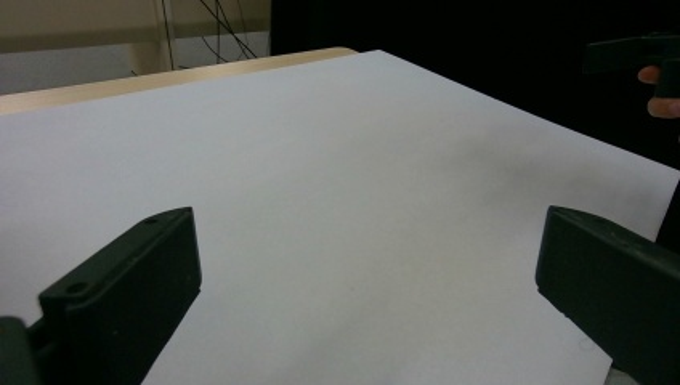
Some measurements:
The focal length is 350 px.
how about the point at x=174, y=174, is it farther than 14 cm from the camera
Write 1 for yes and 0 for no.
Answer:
1
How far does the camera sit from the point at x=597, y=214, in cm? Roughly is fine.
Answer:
35 cm
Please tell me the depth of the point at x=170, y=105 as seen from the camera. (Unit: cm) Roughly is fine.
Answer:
41 cm
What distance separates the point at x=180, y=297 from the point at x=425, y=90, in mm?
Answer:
538 mm
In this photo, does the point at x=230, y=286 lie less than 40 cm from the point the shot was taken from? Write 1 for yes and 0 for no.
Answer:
1
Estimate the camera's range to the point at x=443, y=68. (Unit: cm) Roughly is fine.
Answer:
104 cm
